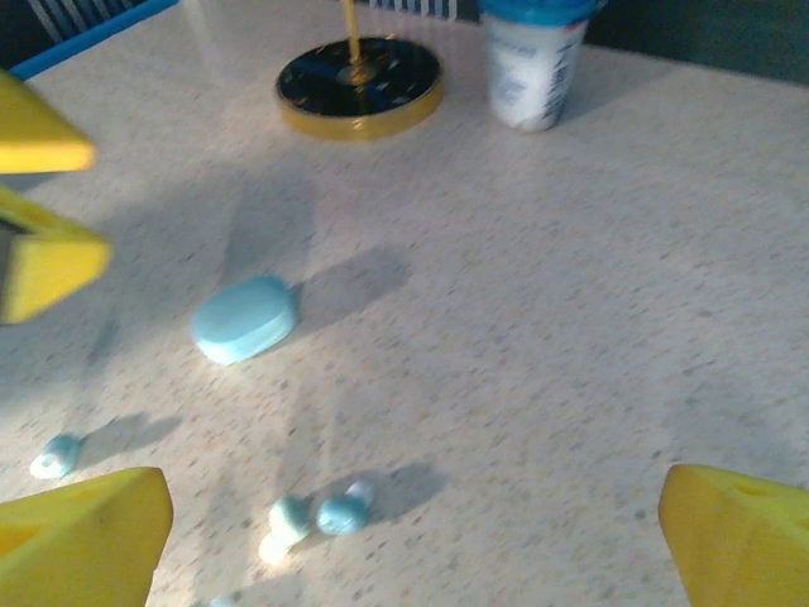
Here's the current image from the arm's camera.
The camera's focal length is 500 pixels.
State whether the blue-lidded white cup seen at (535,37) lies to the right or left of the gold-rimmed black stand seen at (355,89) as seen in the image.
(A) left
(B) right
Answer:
(B)
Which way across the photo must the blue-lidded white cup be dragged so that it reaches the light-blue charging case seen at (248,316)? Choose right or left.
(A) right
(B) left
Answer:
(B)
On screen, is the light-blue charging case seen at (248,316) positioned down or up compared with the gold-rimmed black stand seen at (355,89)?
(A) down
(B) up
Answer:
(A)
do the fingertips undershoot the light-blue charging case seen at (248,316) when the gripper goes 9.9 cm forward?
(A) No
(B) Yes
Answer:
(B)
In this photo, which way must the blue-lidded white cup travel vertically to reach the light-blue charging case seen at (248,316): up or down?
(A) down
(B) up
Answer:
(A)
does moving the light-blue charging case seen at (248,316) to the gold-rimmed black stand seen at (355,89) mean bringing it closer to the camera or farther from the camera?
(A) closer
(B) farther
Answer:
(B)
